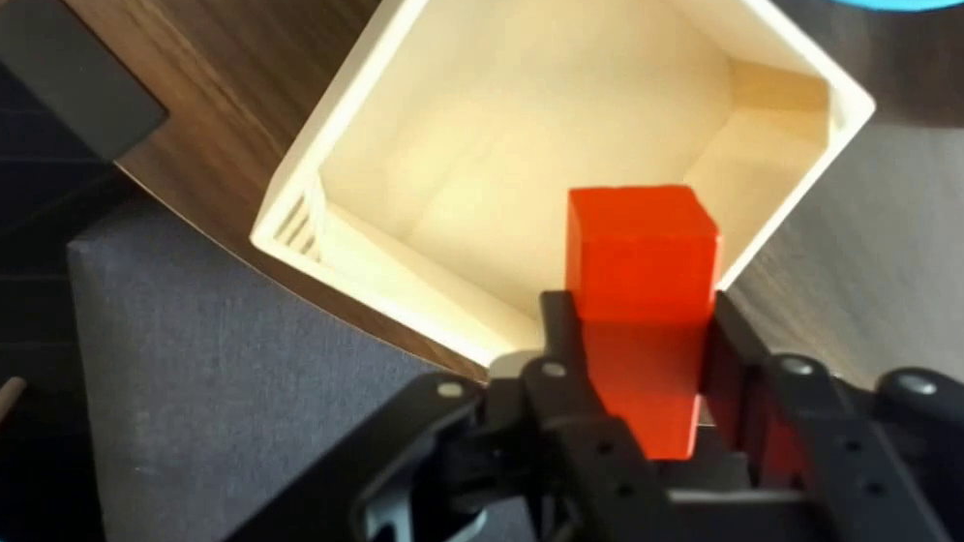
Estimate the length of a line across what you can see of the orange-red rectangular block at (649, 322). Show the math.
Physical span: about 2.8 cm
Edges: (578, 320), (708, 324)
Apparent span = sqrt((708 - 578)^2 + (324 - 320)^2) = 130 px
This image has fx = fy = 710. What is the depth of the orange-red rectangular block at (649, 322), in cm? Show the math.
Distance = focal length * physical span / apparent span = 710 * 2.8 / 130 = 15.3 cm
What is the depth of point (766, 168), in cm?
23.6
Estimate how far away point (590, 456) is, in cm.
9.5
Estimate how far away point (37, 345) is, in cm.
126.1
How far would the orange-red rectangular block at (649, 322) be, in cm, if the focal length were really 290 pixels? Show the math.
Distance = focal length * physical span / apparent span = 290 * 2.8 / 130 = 6.2 cm
